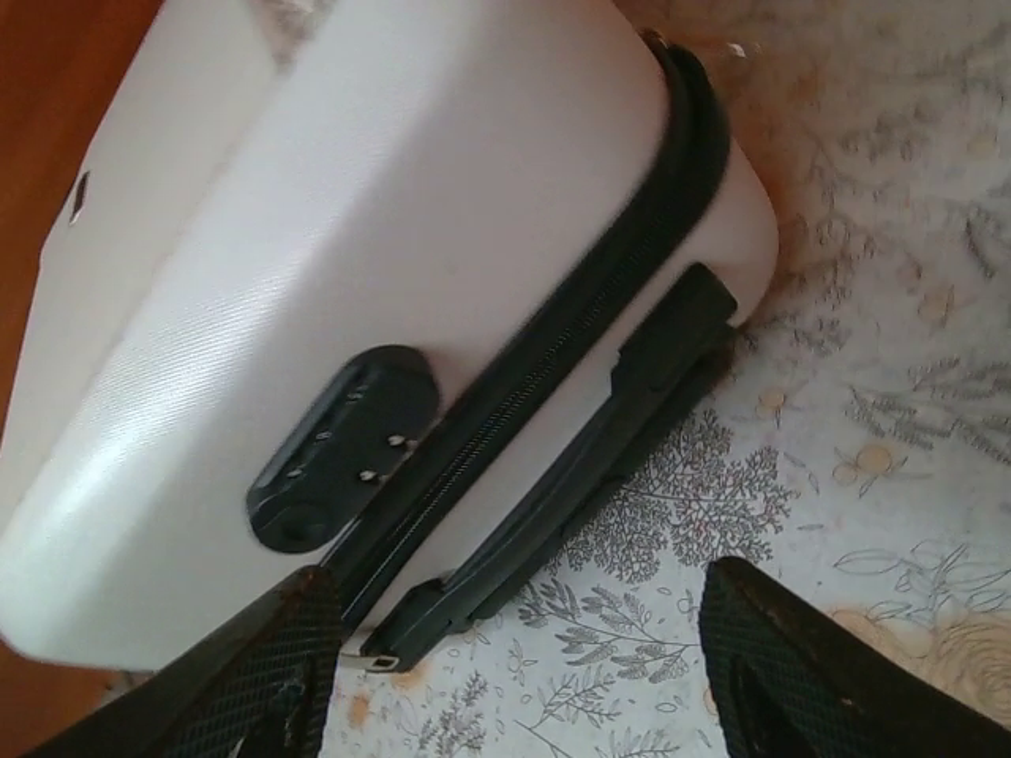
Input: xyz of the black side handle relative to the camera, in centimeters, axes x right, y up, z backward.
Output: (2.9, -3.5, -23.5)
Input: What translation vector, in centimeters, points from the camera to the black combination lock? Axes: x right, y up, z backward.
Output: (-5.0, -1.9, -18.2)
